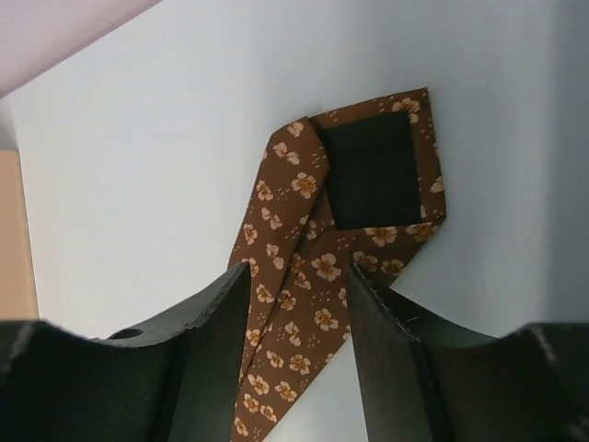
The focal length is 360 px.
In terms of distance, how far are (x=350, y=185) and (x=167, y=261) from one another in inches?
5.01

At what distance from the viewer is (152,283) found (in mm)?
231

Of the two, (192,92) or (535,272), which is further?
(192,92)

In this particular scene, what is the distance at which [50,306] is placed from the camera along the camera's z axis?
12.10 inches

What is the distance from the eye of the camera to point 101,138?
23.1cm

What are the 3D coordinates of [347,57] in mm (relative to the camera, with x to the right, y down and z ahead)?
(19, -65, 145)

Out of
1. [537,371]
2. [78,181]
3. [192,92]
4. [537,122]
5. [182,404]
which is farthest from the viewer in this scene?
[78,181]

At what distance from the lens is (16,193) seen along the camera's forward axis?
29.9 centimetres

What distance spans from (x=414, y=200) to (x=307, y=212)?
0.045 metres

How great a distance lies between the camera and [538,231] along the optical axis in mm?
122

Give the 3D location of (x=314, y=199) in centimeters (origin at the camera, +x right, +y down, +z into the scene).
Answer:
(0.7, -0.9, 15.7)

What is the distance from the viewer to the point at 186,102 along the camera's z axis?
0.190 metres

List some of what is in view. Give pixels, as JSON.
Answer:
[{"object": "tie", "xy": [281, 368]}]

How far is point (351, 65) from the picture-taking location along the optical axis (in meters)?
0.145

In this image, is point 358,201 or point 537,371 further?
point 358,201

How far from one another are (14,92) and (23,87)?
0.045ft

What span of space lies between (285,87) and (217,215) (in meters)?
0.074

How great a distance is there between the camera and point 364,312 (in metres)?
0.114
